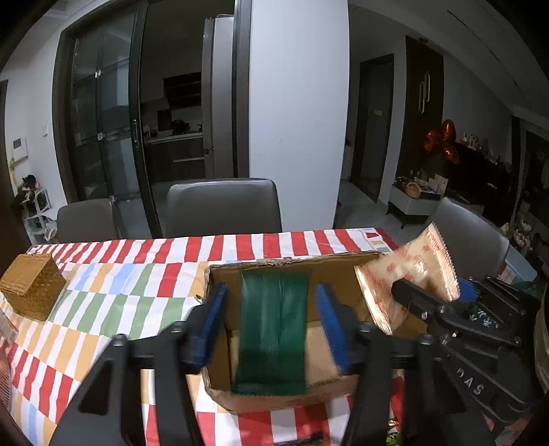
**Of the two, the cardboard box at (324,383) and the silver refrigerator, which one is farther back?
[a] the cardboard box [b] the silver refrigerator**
b

